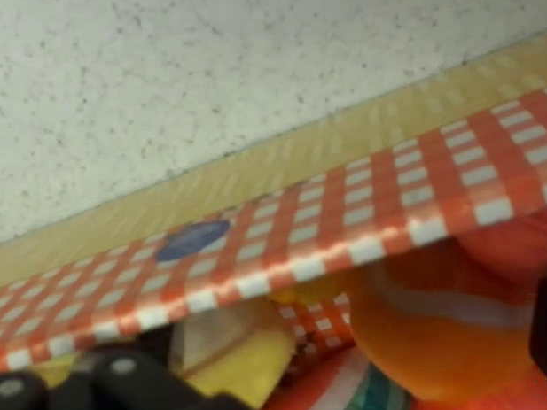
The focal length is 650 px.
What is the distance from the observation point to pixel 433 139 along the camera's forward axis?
145mm

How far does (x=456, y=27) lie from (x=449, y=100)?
1.38 inches

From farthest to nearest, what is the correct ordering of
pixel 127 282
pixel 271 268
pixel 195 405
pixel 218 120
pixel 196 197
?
pixel 218 120
pixel 196 197
pixel 127 282
pixel 271 268
pixel 195 405

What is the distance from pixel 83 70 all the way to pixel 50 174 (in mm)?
43

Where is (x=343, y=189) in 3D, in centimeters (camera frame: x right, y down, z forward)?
(1.5, -0.3, 13.9)

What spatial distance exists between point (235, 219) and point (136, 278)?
0.088ft

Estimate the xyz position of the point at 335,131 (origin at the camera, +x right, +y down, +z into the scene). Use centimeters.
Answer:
(1.7, -2.1, 18.7)

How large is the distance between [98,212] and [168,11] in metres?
0.072

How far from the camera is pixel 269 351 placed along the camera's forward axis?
0.202m

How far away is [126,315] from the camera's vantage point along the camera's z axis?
126 mm

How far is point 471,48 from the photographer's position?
195 mm

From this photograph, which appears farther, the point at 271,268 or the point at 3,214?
the point at 3,214

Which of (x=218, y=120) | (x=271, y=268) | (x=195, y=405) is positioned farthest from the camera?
(x=218, y=120)

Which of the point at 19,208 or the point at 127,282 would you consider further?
the point at 19,208

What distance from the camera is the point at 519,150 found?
0.120 metres

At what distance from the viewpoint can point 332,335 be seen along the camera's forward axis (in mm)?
234

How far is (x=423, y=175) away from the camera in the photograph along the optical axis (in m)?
0.128

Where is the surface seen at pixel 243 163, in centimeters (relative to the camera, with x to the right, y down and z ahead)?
(-0.9, -1.3, 19.8)

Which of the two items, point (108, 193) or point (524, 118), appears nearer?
point (524, 118)

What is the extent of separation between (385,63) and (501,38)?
0.108ft

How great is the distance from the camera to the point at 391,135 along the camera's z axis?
0.161 meters

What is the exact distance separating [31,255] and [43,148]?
0.126 feet

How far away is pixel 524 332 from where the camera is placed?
6.74 inches
